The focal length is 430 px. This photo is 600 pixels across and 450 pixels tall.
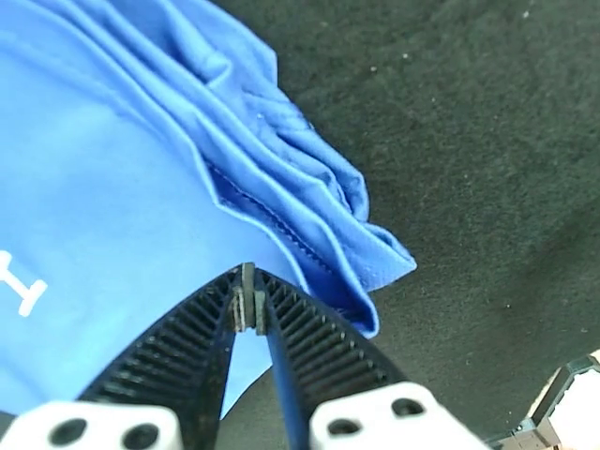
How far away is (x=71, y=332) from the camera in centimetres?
15.8

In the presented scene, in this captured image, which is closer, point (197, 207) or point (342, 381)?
point (342, 381)

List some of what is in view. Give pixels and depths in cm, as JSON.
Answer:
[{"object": "blue shirt", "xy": [113, 179], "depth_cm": 13.3}]

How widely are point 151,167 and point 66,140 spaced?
25 mm

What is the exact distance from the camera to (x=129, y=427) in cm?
7.1

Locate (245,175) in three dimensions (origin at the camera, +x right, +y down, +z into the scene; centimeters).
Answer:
(-1.4, -1.3, 13.2)

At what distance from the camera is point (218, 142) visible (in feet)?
0.416

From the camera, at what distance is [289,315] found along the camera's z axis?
0.109 m

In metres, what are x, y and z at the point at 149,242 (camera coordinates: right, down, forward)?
(-0.047, 0.008, 0.143)

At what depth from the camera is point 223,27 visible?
4.79 inches

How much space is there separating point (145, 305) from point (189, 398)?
0.250 feet

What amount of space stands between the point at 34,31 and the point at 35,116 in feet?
0.077

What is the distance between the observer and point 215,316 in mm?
110

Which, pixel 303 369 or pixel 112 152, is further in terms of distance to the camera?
pixel 112 152

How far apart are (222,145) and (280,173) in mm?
19

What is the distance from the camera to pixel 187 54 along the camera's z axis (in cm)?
12.0

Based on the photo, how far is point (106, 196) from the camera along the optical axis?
0.135 metres
